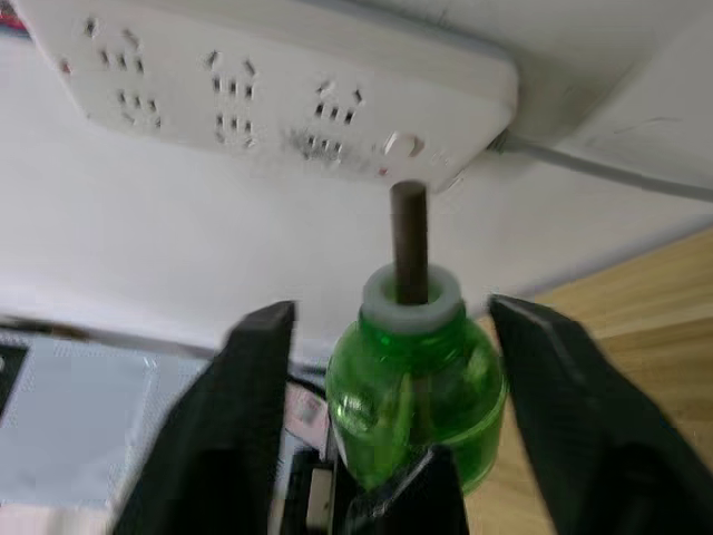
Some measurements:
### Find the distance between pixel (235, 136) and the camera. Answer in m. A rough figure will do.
0.20 metres

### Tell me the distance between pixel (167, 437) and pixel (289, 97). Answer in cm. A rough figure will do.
14 centimetres

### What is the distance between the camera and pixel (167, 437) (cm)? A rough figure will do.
6 centimetres

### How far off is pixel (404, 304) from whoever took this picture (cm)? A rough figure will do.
9 centimetres

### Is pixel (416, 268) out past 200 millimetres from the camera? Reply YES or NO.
NO

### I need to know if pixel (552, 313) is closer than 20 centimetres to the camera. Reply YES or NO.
YES

